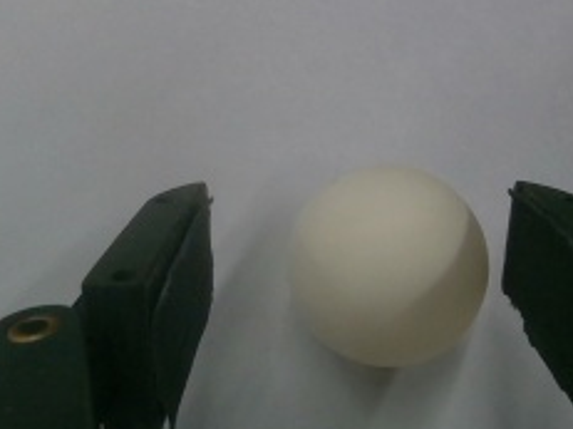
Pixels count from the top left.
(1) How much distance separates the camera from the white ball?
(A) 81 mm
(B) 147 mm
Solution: (A)
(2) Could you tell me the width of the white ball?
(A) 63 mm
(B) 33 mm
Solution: (B)
